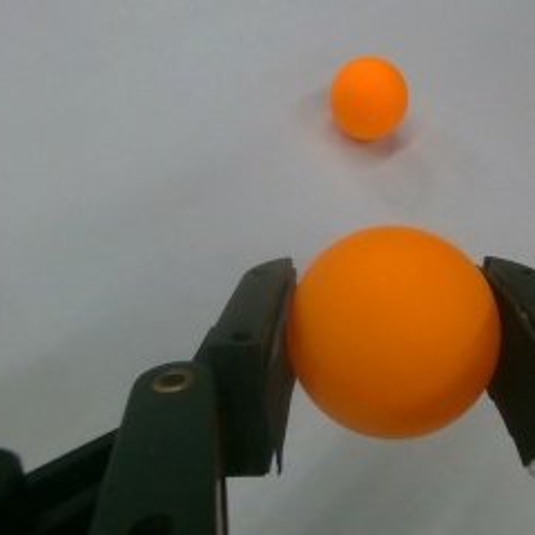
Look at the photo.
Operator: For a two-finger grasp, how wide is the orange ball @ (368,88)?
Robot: ~3.7 cm.
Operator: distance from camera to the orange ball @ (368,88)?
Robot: ~22.9 cm.
